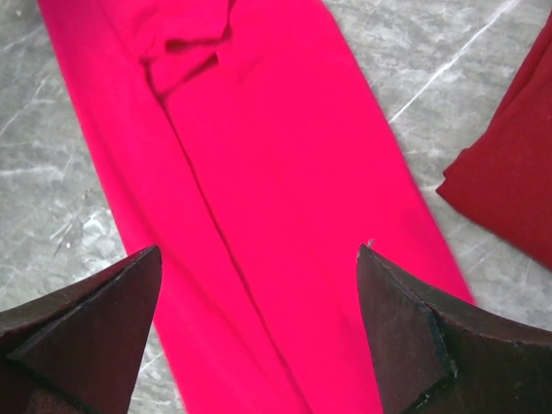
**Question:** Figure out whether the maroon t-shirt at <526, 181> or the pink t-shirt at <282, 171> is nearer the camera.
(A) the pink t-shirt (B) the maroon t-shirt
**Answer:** B

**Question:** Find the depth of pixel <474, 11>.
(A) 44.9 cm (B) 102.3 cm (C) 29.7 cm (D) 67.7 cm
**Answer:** C

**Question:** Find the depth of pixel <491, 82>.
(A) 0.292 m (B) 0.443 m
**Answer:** A

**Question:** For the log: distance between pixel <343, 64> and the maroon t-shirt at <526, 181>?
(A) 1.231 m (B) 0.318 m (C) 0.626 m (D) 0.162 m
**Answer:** D

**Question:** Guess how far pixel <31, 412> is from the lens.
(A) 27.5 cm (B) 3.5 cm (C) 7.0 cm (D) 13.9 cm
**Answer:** C

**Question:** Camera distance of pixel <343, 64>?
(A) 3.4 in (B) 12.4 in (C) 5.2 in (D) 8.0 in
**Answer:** B

